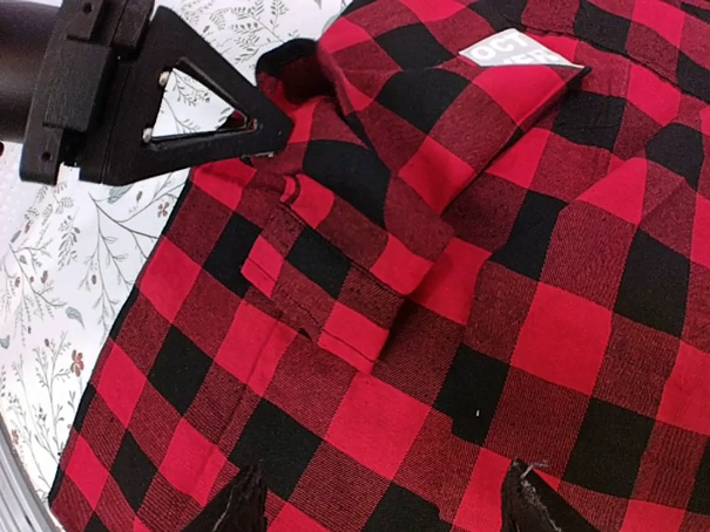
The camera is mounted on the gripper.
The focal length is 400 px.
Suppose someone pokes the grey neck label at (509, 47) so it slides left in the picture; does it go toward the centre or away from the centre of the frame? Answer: toward the centre
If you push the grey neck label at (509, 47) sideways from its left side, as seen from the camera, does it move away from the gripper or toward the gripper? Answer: away from the gripper
